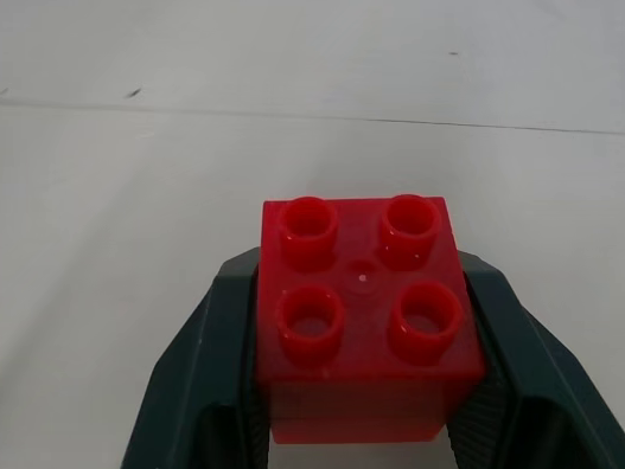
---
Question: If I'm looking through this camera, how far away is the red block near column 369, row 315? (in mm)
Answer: About 68 mm.

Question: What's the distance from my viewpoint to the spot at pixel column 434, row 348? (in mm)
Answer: About 63 mm.

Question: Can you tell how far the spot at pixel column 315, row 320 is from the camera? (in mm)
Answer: About 68 mm.

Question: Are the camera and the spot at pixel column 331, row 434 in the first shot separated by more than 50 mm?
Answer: Yes.

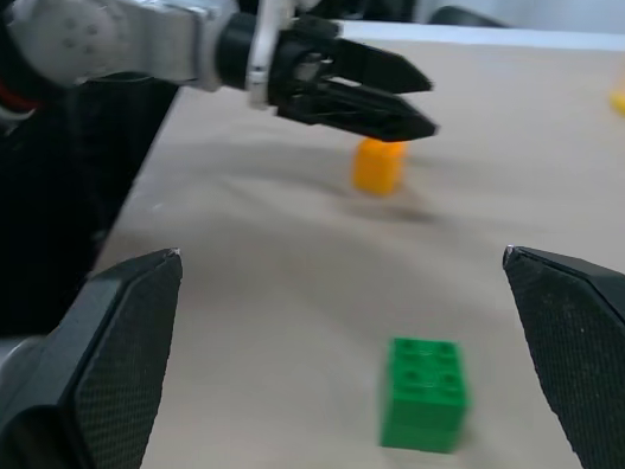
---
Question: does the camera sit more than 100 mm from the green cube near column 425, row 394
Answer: Yes.

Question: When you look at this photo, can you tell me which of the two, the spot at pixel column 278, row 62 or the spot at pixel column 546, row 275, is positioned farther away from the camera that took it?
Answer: The spot at pixel column 278, row 62.

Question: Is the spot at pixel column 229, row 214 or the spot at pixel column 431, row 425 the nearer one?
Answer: The spot at pixel column 431, row 425.

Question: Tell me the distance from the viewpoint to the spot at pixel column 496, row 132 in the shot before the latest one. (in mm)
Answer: About 158 mm.

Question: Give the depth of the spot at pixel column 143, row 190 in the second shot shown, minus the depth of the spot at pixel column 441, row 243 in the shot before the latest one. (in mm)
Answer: 276 mm.

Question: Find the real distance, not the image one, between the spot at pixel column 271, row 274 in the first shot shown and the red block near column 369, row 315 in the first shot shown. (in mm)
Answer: About 16 mm.

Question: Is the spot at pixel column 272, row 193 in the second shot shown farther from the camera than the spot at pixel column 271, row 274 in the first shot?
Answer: Yes.

